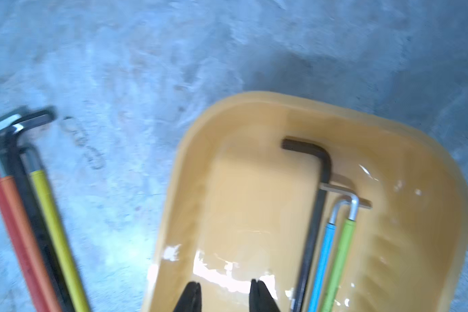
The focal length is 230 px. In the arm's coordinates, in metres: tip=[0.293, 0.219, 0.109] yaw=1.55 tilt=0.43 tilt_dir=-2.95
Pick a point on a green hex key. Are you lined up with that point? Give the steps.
Green hex key: pixel (336, 278)
Going straight down, the gripper lands at: (230, 222)
Offset right in the picture ≈ 0.085 m
Offset up in the picture ≈ -0.036 m
Picture right, in the arm's axes = (cos(yaw), sin(yaw)) = (cos(1.55), sin(1.55)) = (0.021, 1.000)
Picture up, in the arm's axes = (-sin(yaw), cos(yaw)) = (-1.000, 0.021)
Move = offset right × picture right + offset up × picture up = 0.085 × (0.021, 1.000) + (-0.036) × (-1.000, 0.021) = (0.038, 0.084) m
New position = tip + move = (0.293, 0.219) + (0.038, 0.084) = (0.331, 0.303) m
Distance to move = √(0.038² + 0.084²) = 0.092 m
Lined up (within 0.02 m)? 0.092 ≥ 0.02, so no
